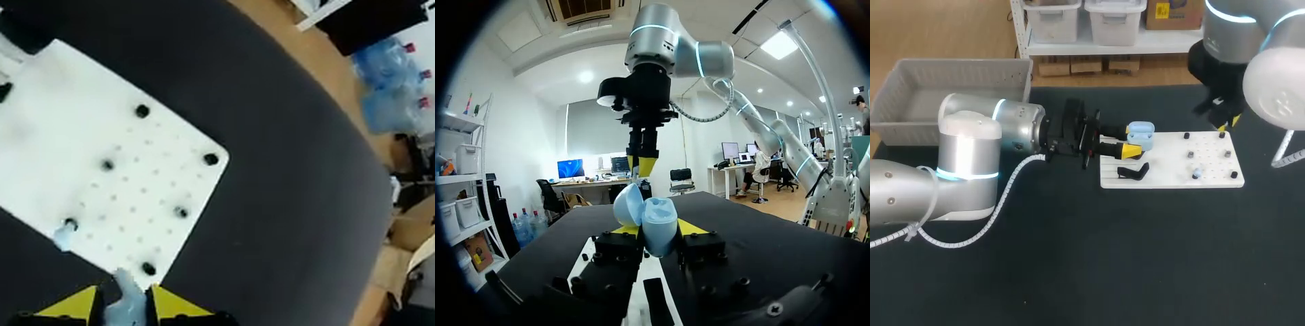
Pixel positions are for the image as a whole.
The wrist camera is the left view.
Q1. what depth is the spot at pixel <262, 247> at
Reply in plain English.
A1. In camera coordinates, the spot at pixel <262, 247> has a depth of 0.321 m.

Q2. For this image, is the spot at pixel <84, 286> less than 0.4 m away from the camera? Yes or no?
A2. Yes

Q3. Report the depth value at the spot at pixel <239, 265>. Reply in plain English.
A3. In this image, the depth of the spot at pixel <239, 265> is roughly 0.304 m.

